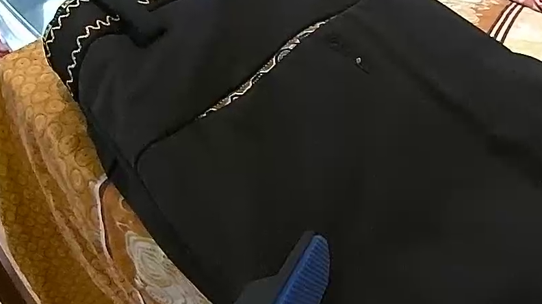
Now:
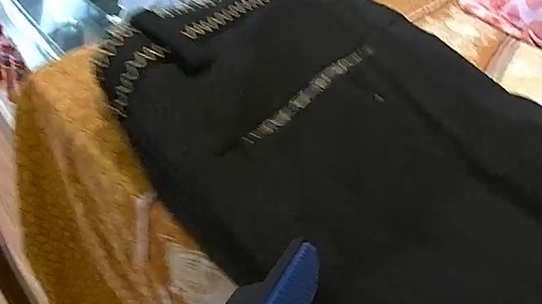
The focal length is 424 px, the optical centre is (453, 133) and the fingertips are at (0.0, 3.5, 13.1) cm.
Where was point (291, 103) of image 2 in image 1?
[260, 72]
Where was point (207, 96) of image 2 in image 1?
[161, 69]
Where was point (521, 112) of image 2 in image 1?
[528, 71]
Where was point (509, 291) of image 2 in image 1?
[512, 276]
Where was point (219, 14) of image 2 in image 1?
out of view
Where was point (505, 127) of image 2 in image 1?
[512, 89]
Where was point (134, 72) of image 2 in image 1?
[83, 47]
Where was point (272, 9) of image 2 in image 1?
out of view
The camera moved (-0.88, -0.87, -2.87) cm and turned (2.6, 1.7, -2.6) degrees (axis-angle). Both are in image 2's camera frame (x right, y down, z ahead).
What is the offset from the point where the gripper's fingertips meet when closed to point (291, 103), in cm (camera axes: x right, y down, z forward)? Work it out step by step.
In image 1: (260, 72)
Lens distortion: too large to triangulate
Estimated depth ≈ 17.8 cm
Right of the camera ≈ -7.2 cm
Down from the camera ≈ -1.3 cm
Offset = (right, down, depth) − fingertips = (-7.2, -1.3, 17.8) − (0.0, 3.5, 13.1) = (-7.2, -4.8, 4.7) cm
Between the fingers? no
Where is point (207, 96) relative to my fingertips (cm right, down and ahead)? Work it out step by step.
In image 1: (161, 69)
Lens distortion: too large to triangulate
Estimated depth ≈ 15.2 cm
Right of the camera ≈ -10.1 cm
Down from the camera ≈ -1.5 cm
Offset = (right, down, depth) − fingertips = (-10.1, -1.5, 15.2) − (0.0, 3.5, 13.1) = (-10.1, -5.0, 2.1) cm
Between the fingers? no
